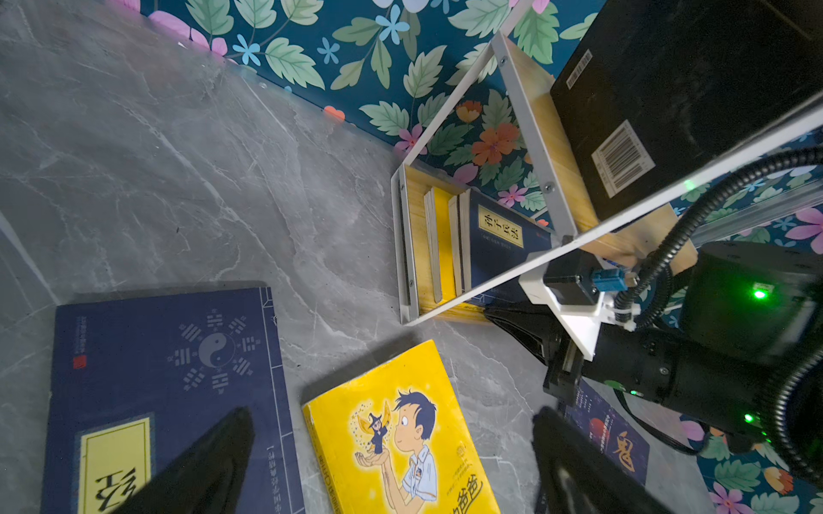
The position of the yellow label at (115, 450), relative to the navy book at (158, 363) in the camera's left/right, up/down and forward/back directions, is 0.3 cm left, 4.0 cm down and 2.8 cm back.
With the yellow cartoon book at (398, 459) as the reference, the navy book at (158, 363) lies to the left in the picture.
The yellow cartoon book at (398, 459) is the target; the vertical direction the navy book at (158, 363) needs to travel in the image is down.
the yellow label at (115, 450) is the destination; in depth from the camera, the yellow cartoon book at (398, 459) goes closer
